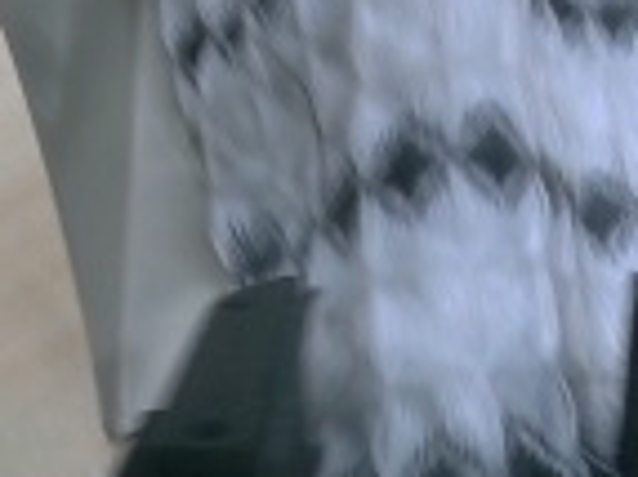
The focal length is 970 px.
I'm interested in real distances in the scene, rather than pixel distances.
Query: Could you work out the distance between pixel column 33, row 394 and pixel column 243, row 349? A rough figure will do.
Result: 2 inches
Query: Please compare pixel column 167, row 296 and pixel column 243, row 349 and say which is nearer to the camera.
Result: pixel column 243, row 349
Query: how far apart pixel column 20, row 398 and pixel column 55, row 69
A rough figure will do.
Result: 2 inches
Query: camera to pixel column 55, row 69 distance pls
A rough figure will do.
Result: 4 inches
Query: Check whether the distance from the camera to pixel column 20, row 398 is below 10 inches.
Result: yes
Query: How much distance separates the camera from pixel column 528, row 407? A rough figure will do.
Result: 3 inches
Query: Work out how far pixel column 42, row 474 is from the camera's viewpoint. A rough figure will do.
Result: 5 inches
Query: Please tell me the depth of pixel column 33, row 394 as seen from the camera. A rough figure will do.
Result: 5 inches
